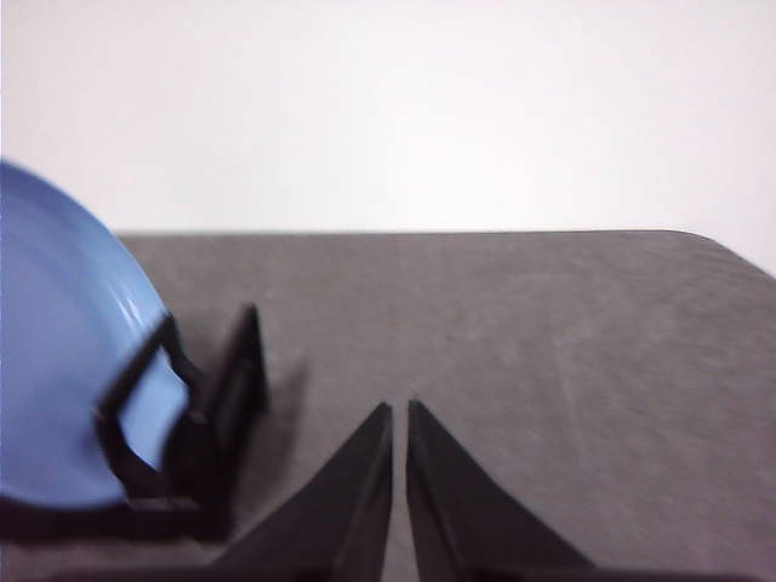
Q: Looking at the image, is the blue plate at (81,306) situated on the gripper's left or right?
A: left
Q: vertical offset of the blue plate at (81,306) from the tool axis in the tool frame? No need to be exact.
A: 0.07 m down
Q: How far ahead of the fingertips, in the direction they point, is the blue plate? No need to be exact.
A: 0.23 m
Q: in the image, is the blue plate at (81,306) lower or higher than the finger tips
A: higher
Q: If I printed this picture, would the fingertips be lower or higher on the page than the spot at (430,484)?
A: higher
